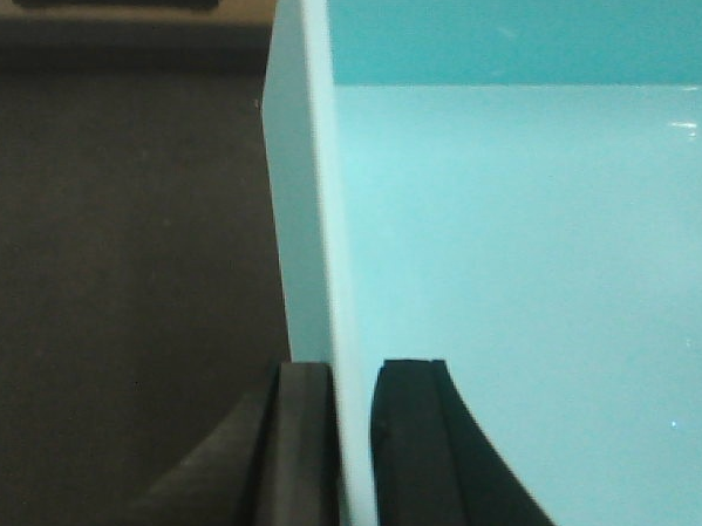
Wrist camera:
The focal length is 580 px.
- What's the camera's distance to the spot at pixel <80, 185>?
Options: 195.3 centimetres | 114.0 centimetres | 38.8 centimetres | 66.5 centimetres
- 66.5 centimetres
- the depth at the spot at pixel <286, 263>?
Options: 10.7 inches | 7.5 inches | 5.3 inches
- 7.5 inches
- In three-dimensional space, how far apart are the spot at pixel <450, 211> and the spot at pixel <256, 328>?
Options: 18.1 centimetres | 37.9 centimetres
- 37.9 centimetres
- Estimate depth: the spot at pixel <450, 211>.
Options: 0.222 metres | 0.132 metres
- 0.222 metres
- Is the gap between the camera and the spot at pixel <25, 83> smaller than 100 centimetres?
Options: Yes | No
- Yes
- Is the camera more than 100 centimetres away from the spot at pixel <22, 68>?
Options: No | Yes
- No
